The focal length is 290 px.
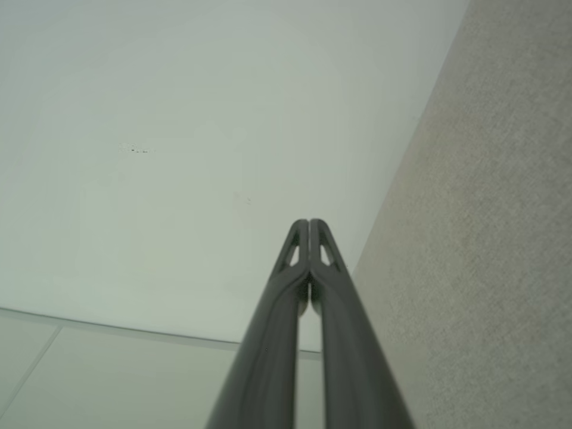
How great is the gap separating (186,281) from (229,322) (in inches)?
8.35

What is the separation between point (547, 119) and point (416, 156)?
188 mm

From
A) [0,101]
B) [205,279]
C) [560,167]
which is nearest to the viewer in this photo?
[560,167]

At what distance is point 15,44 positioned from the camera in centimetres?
55.5

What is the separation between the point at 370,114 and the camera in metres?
0.549

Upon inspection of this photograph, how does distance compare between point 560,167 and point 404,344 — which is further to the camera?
point 404,344

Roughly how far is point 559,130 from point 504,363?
0.140m

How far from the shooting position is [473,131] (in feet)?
0.739

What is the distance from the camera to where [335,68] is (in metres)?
0.508

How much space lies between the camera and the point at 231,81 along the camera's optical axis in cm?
54.5

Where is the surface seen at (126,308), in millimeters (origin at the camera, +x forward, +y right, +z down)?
(990, -521, 310)

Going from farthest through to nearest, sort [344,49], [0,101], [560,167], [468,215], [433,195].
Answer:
[0,101] > [344,49] > [433,195] > [468,215] > [560,167]

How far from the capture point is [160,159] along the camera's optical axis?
665 mm

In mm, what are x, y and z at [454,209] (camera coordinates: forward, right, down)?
(235, 142, -4)

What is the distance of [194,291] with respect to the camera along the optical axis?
0.911 metres

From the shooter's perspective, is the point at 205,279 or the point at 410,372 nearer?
the point at 410,372

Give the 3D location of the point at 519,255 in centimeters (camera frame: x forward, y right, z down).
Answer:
(16.3, 14.0, 2.5)

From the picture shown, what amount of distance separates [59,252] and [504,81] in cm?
106.9

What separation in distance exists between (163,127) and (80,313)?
2.629ft

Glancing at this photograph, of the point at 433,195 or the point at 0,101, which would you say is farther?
the point at 0,101

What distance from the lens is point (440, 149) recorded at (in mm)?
281

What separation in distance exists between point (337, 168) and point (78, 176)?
60.7cm

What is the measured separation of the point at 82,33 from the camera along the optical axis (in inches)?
20.87
